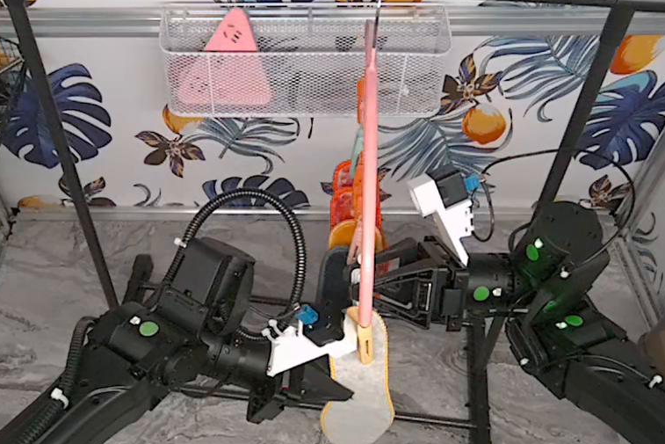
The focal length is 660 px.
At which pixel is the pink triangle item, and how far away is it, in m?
(228, 73), 0.889 m
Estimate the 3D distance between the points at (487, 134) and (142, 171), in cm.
61.9
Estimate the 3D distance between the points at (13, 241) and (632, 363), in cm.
104.5
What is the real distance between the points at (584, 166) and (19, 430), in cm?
108.6
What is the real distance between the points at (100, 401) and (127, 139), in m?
0.75
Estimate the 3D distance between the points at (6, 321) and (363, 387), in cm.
68.4
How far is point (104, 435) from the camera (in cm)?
51.5
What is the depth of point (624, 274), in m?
1.17
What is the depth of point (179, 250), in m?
0.60
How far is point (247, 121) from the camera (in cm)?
113.2
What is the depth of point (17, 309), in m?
1.10
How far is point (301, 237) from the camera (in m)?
0.59
